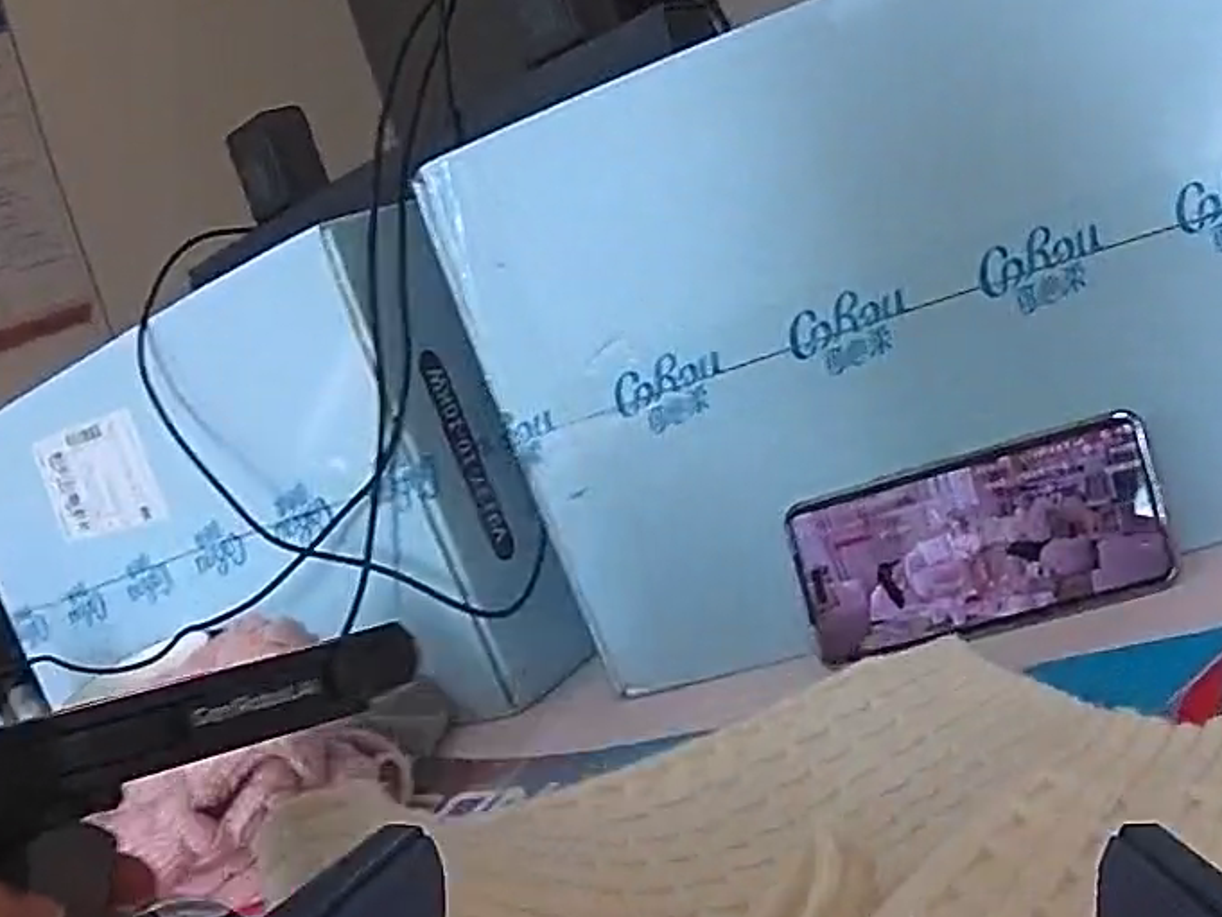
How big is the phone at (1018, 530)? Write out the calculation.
Physical size ≈ 16.5 cm
Edges: (800, 589), (1157, 494)
Apparent size = √((1157 - 800)² + (589 - 494)²) = 369 px
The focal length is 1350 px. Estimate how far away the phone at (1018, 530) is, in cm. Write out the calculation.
Distance = focal length · physical size / apparent size = 1350 · 16.5 / 369 = 60.4 cm
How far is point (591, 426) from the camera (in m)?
0.630
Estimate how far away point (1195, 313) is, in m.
0.546
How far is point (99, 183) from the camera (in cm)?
263.3
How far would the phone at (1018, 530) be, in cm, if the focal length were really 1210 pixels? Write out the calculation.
Distance = focal length · physical size / apparent size = 1210 · 16.5 / 369 = 54.1 cm
